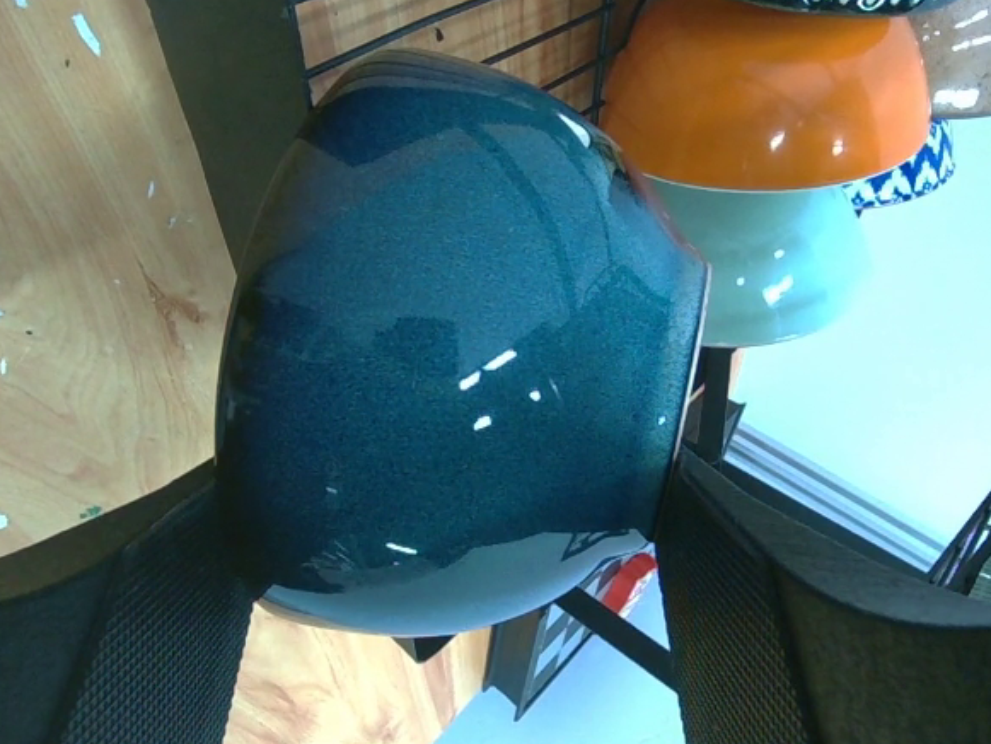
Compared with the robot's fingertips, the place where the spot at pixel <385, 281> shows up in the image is higher.
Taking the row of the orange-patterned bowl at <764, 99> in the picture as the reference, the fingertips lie below it.
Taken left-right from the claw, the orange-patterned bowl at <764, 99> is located 9 centimetres right.
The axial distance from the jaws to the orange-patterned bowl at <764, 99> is 12 centimetres.
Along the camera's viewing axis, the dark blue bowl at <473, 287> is 10 centimetres out.
